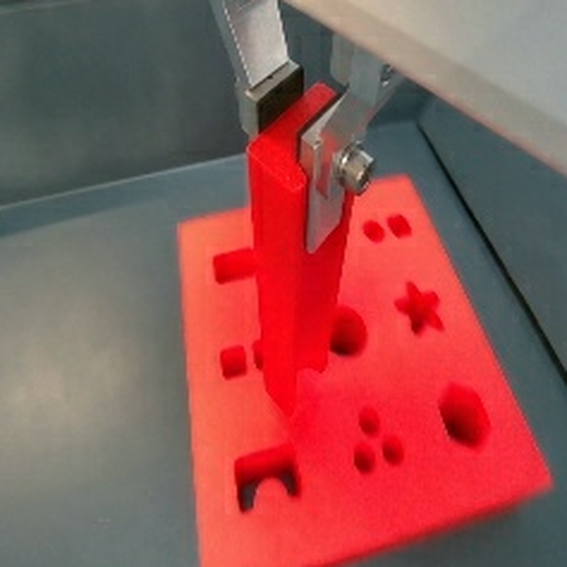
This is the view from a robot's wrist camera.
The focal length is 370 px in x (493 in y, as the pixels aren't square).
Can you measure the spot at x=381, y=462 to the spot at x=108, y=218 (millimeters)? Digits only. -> 339
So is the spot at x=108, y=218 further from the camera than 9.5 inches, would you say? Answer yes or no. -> Yes
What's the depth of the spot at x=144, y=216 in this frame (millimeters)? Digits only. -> 415
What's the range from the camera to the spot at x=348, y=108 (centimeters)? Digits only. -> 10.9
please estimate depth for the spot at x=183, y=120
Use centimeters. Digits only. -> 42.7
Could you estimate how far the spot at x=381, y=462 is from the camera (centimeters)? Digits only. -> 24.8
